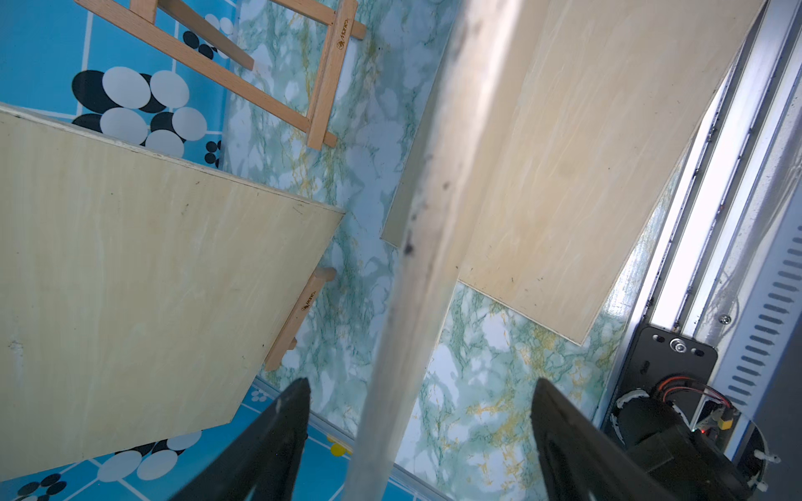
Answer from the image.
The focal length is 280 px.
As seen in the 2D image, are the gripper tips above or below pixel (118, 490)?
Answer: Above.
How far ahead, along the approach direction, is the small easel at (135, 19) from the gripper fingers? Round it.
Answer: 27 cm.
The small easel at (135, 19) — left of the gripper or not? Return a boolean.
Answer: True
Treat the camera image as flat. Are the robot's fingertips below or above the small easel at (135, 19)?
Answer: Below.
